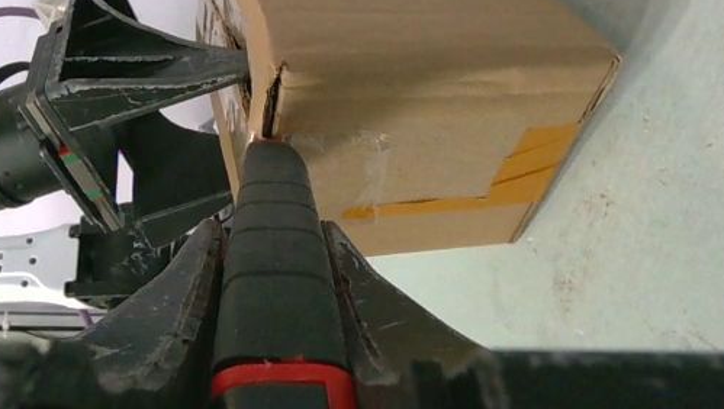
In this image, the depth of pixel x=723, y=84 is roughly 20 cm.
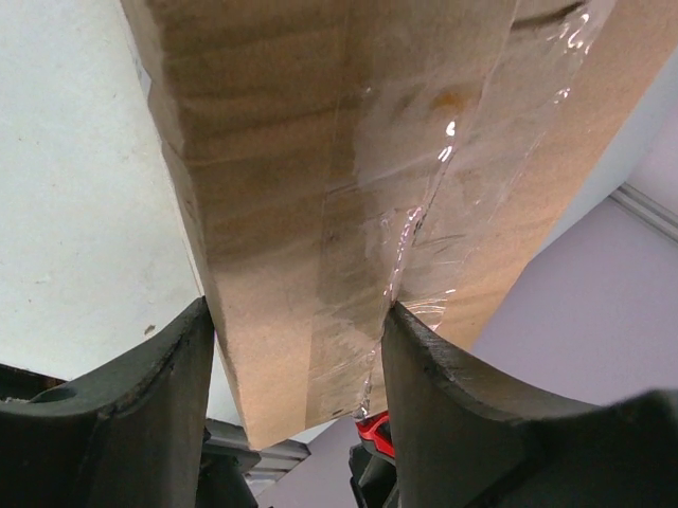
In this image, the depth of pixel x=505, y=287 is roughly 16 cm.
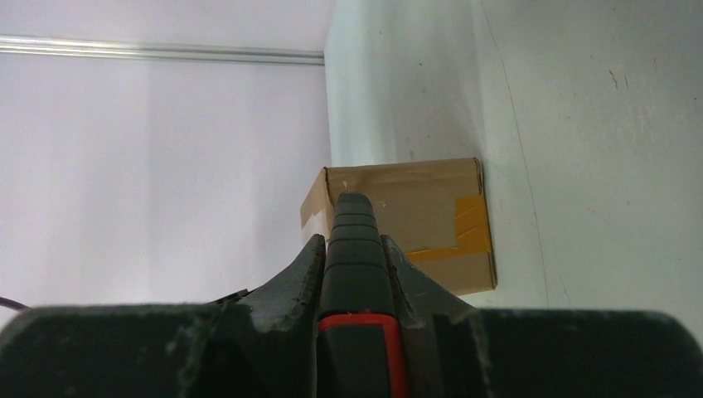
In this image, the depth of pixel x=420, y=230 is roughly 25 cm.
